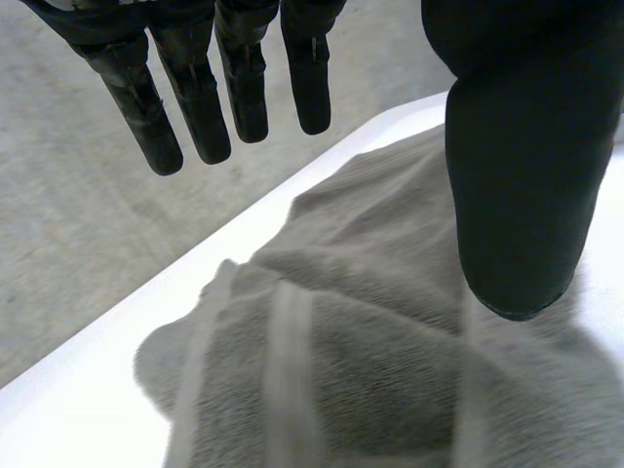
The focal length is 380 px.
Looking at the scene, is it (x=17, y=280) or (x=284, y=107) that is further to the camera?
(x=284, y=107)

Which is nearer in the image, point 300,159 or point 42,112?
point 42,112

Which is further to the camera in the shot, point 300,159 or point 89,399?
point 300,159

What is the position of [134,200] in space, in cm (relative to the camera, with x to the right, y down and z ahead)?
(-31.1, -6.4, 66.4)

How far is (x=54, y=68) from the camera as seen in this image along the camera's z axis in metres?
0.590

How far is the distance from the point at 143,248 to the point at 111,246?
2.03 inches

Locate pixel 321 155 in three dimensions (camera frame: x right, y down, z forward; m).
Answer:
(0.019, -0.188, 0.882)

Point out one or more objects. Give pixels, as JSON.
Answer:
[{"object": "towel", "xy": [340, 371]}]

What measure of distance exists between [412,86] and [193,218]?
71.8 centimetres

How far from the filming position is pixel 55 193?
0.597m

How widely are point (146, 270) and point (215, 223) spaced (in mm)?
154

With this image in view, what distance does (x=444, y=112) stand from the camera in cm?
67.3

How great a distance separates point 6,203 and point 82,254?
126mm

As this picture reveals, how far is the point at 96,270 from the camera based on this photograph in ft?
2.081

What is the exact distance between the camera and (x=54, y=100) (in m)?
0.591

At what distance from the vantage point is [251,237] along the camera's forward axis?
592 mm

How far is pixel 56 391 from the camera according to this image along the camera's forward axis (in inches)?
17.67

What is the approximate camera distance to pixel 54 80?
0.590 m
